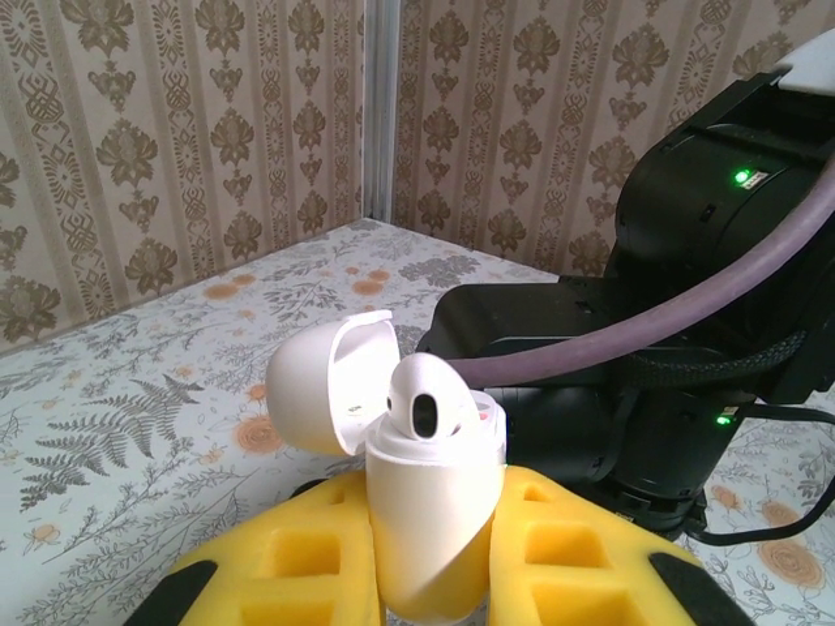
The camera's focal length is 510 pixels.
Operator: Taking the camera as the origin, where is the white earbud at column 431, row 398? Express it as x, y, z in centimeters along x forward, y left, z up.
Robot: (7.1, -0.1, -1.2)
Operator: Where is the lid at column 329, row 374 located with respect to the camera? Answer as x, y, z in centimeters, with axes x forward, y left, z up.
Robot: (7.1, 1.3, -0.9)
